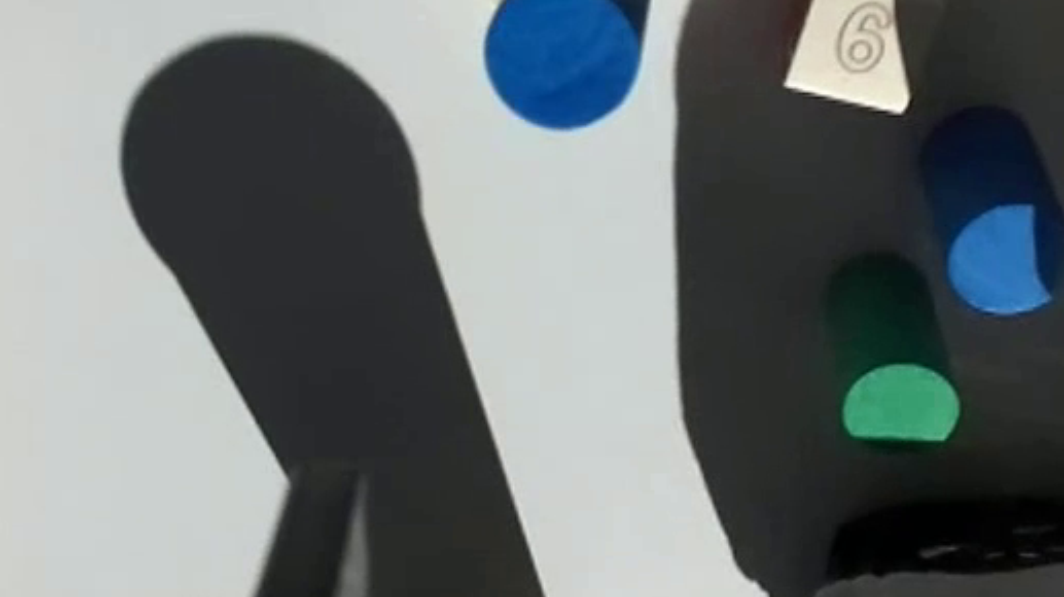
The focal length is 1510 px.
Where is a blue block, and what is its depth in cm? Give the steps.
Position in the image: (999, 223)
Endpoints: (935, 228), (1054, 194)
Apparent size = sqrt((1054 - 935)**2 + (228 - 194)**2) = 124 px
Physical size ~ 2.7 cm
Depth = focal length * physical size / apparent size = 1510 * 2.7 / 124 = 32.9 cm
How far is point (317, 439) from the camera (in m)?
0.485
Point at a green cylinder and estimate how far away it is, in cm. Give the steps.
Position in the image: (890, 350)
Endpoints: (833, 358), (943, 342)
Apparent size = sqrt((943 - 833)**2 + (358 - 342)**2) = 111 px
Physical size ~ 2.7 cm
Depth = focal length * physical size / apparent size = 1510 * 2.7 / 111 = 36.7 cm
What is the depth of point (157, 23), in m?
0.416
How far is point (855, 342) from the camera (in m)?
0.391
